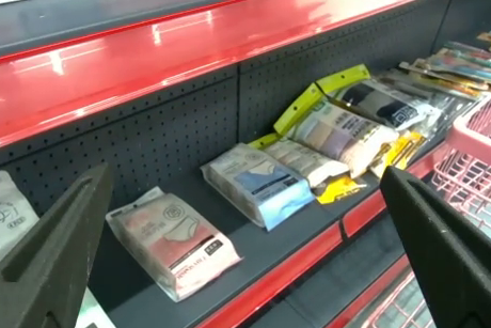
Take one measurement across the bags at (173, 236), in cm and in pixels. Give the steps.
Real span ≈ 12.0 cm
Opposite edges: (141, 265), (200, 214)
Span in the image = √((200 - 141)² + (265 - 214)²) = 78 px
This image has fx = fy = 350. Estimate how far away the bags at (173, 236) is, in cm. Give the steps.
Depth = focal length · real span / span in the image = 350 · 12.0 / 78 = 53.8 cm
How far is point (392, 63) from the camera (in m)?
0.959
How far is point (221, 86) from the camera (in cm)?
66.2
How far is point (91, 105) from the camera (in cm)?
18.5
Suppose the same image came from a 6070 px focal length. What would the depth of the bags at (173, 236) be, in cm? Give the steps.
Depth = focal length · real span / span in the image = 6070 · 12.0 / 78 = 933.8 cm
